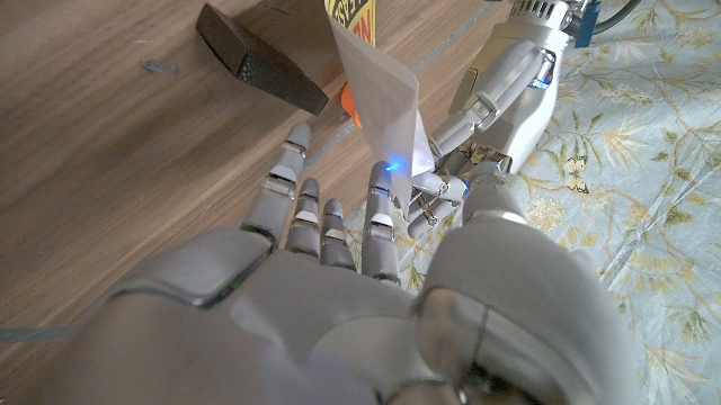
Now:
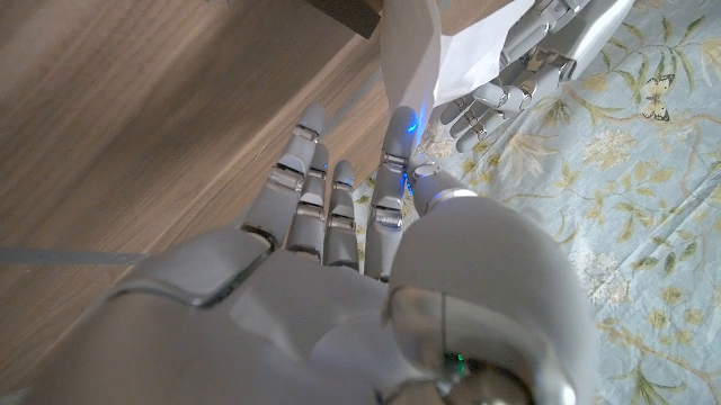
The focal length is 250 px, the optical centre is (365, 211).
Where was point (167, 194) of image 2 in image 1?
[82, 256]
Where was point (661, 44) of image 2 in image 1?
[574, 131]
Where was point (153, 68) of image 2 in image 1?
[79, 129]
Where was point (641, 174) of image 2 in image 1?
[573, 238]
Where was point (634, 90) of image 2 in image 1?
[559, 166]
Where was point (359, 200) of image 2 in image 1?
hidden
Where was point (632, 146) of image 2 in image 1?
[563, 213]
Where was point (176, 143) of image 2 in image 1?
[100, 203]
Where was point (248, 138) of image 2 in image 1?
[191, 198]
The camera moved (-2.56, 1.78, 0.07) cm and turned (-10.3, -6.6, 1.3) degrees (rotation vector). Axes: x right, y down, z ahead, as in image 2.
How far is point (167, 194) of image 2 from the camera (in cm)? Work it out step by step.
Same point in image 1: (82, 256)
Lens distortion: small
Without the rotation = (82, 256) rotated by (10.3, 6.6, -1.3) degrees = (145, 213)
Shift in x = 145 - 167 = -22 px
Pixels from centre = 145 - 365 = -220 px
Depth = (focal length * move right - pixels from centre * move ahead) / shift = (250 * (-2.56) - (-220) * 0.07) / (-22) = (-640 - (-15.4)) / (-22) = -624.6 / (-22) = 28.4 cm
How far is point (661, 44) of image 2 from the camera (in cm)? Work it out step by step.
Same point in image 1: (574, 131)
Lens distortion: small, but non-square pixels can throw off triangulation
Estimated depth ~ 48.4 cm
